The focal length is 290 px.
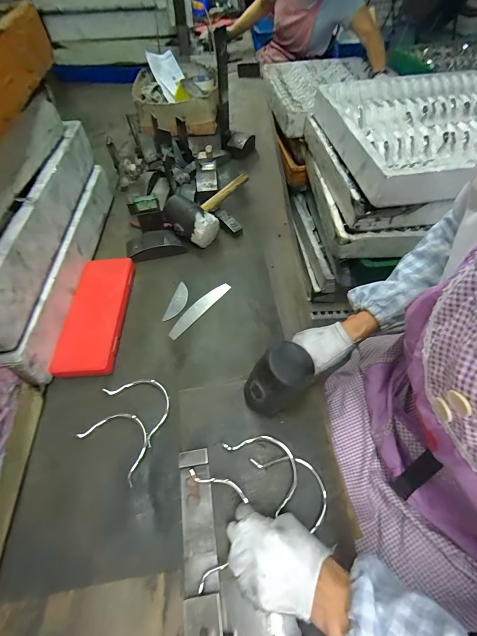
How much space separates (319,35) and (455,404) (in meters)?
1.999

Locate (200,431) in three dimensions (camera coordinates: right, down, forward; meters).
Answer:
(-0.058, 0.170, 0.437)

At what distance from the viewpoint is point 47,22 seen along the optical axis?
1.107m

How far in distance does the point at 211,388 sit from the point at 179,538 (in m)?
0.197

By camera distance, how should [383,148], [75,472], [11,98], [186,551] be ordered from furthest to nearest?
[383,148] > [11,98] > [75,472] > [186,551]

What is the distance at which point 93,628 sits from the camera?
328 mm

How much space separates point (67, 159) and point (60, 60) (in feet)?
3.248

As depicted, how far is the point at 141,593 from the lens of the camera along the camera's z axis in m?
0.342

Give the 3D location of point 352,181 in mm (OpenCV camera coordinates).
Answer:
(312, -373, 799)

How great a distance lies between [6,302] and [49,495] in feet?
0.887

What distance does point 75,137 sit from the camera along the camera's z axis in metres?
0.622

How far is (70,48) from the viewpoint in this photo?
1.198 meters

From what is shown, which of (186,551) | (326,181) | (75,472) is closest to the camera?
(186,551)

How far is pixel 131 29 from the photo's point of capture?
1235 mm

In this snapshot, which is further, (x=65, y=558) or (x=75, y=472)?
(x=75, y=472)

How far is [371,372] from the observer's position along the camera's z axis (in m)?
0.494

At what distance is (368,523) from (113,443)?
1.345 feet

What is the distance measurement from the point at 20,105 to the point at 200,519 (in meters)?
0.684

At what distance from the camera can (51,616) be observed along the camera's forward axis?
33.2 centimetres

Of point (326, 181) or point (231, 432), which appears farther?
point (326, 181)

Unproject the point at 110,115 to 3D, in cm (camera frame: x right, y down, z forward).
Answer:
(-46.2, -73.2, 105.7)

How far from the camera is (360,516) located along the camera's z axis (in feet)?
1.521

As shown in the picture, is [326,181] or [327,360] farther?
[326,181]
